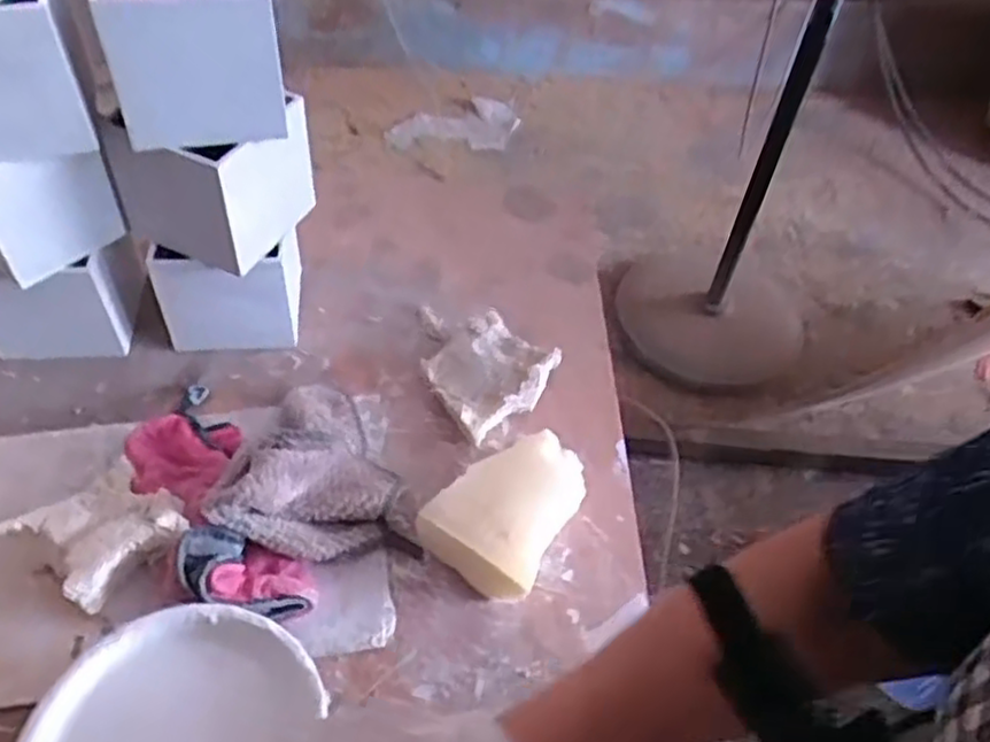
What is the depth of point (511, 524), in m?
0.60
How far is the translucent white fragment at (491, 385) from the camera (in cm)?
72.4
